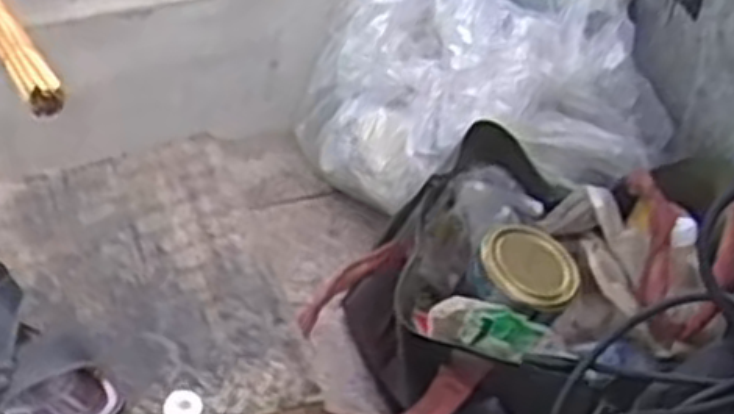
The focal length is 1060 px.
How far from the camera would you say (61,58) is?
117.8cm

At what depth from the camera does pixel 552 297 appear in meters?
0.916

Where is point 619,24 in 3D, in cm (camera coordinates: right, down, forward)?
(25.0, -18.2, 108.9)

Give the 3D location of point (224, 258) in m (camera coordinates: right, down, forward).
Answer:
(-0.125, 0.045, 0.910)

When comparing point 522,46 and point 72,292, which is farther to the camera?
point 522,46

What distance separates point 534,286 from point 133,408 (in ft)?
1.164

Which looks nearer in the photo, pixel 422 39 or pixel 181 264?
pixel 181 264

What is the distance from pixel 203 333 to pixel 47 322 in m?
0.132

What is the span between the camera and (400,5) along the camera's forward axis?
3.818 feet

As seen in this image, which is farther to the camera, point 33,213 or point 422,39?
point 422,39

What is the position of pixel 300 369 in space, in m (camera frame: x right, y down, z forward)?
(-0.053, 0.129, 0.828)

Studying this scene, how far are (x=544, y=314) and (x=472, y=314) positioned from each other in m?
0.066

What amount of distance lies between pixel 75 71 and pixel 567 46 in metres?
0.541

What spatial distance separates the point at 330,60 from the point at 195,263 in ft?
1.203

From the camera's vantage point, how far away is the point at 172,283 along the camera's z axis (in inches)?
35.21

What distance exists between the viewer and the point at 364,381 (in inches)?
43.14

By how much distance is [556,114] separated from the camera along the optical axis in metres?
1.083

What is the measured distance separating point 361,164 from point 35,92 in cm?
36.0

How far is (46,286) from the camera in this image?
35.01 inches

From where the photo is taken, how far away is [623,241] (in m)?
0.948

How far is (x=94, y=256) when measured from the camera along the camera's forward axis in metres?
0.914
